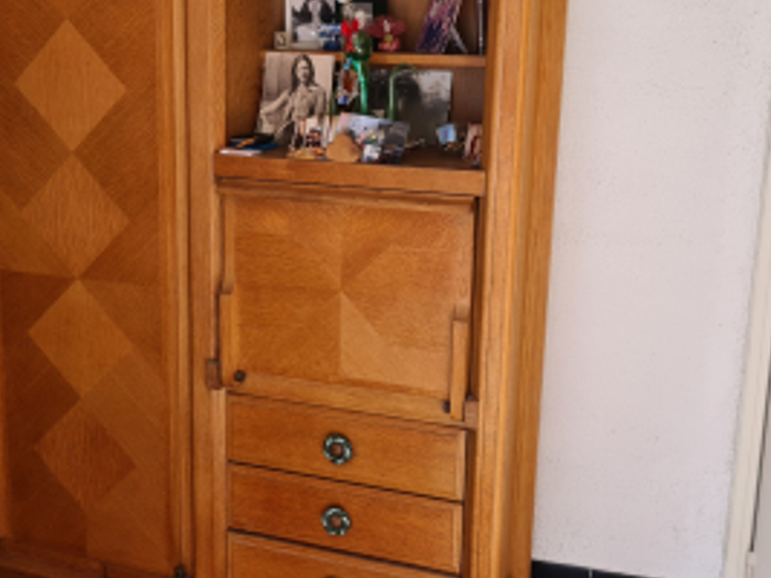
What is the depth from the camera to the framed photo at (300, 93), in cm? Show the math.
Edges: (287, 52), (287, 146)
Physical size across the view: about 22.8 cm
Size in the image = 146 - 52 = 94 px
Focal length: about 960 px
Distance = focal length * physical size / size in the image = 960 * 22.8 / 94 = 232.9 cm
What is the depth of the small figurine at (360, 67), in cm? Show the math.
Edges: (355, 20), (364, 114)
Physical size across the view: about 21.9 cm
Size in the image = sqrt((364 - 355)^2 + (114 - 20)^2) = 94 px
Distance = focal length * physical size / size in the image = 960 * 21.9 / 94 = 223.7 cm
